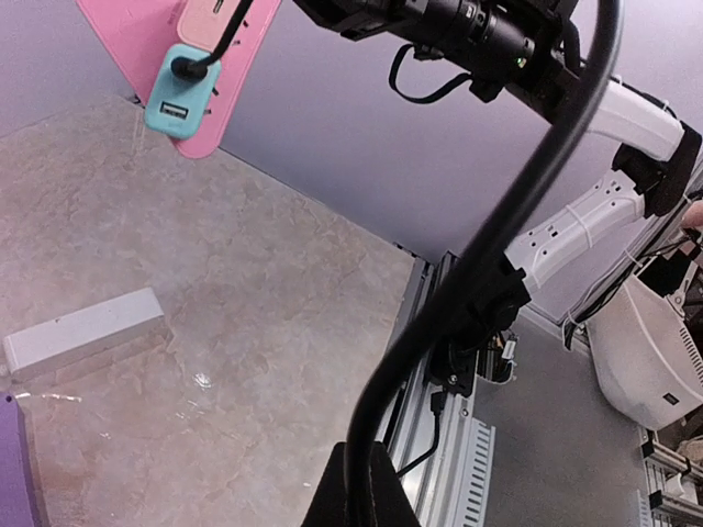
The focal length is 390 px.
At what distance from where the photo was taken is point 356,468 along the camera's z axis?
0.074 m

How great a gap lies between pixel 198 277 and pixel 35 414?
24.7cm

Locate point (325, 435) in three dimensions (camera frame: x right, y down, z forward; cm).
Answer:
(-2.7, 17.1, 36.2)

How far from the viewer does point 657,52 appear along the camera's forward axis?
415 mm

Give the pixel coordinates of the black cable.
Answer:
(489,258)

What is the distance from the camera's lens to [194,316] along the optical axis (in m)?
0.398

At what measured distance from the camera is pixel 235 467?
30.1 cm

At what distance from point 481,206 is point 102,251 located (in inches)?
23.10

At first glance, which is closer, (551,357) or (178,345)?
(178,345)

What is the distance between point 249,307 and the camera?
1.443ft

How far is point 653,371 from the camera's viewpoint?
0.509 metres

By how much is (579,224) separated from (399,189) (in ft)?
1.120

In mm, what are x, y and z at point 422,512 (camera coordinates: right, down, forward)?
(70, 250, 332)

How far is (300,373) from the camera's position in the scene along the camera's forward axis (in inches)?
15.92

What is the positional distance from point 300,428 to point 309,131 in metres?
0.516

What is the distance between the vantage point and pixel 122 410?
28.9 cm

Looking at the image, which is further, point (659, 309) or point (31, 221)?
point (659, 309)

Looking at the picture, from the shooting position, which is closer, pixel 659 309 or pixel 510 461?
pixel 510 461
